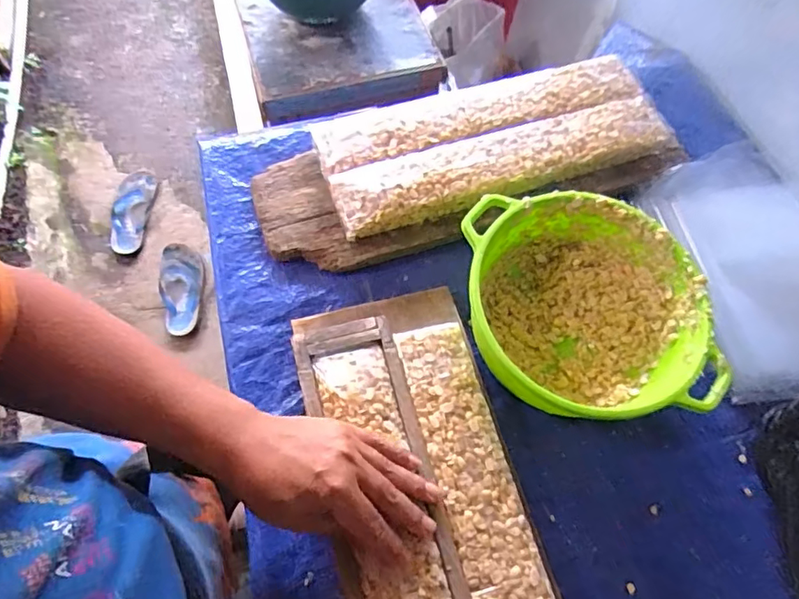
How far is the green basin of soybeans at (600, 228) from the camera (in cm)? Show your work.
Opposite edges: (469, 304), (710, 304)
Physical size: about 22.4 cm
Size in the image = 710 - 469 = 241 px
Focal length: about 520 px
Distance = focal length * physical size / size in the image = 520 * 22.4 / 241 = 48.3 cm
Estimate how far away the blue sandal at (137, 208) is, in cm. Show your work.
Opposite edges: (142, 171), (119, 255)
Physical size: about 25.4 cm
Size in the image = sqrt((142 - 119)^2 + (255 - 171)^2) = 87 px
Distance = focal length * physical size / size in the image = 520 * 25.4 / 87 = 151.8 cm
